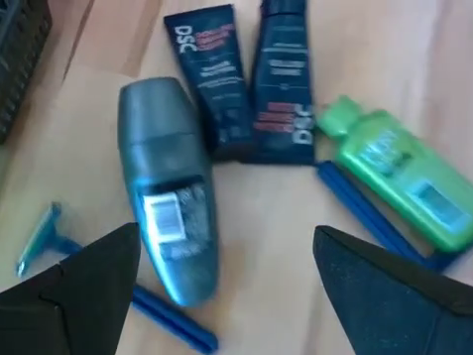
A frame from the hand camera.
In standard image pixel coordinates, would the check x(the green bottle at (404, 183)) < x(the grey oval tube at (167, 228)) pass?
no
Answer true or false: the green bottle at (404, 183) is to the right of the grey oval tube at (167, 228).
true
